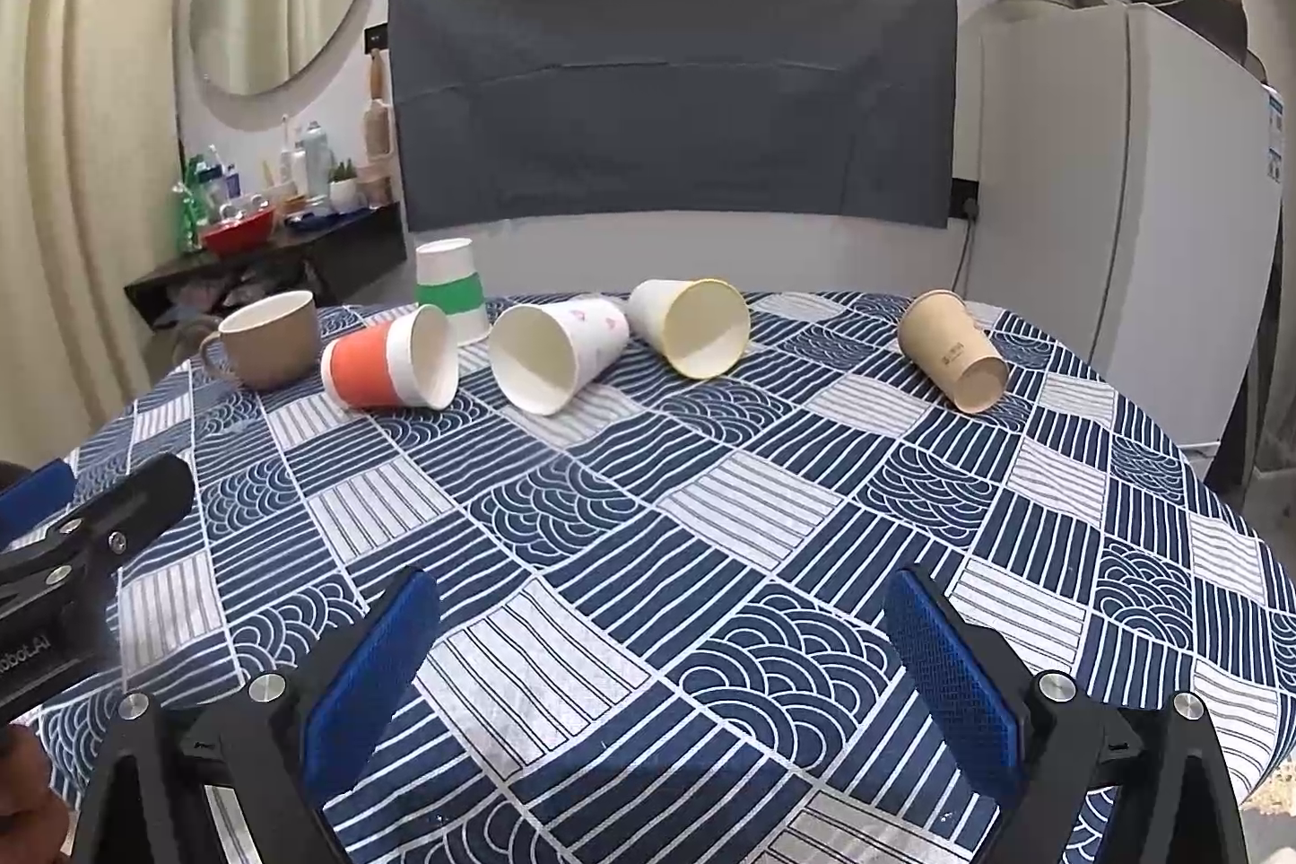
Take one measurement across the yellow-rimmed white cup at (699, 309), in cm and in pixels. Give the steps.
Physical span ≈ 7.3 cm
Edge pixels: (659, 354), (725, 281)
Span in pixels = √((725 − 659)² + (354 − 281)²) = 98 px
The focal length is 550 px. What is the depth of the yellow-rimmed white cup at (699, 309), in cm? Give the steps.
Distance = focal length × physical span ÷ span in pixels = 550 × 7.3 ÷ 98 = 41.0 cm
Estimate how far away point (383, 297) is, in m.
1.12
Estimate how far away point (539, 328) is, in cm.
35.2
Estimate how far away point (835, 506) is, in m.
0.28
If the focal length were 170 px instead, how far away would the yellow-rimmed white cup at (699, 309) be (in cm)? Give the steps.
Distance = focal length × physical span ÷ span in pixels = 170 × 7.3 ÷ 98 = 12.7 cm
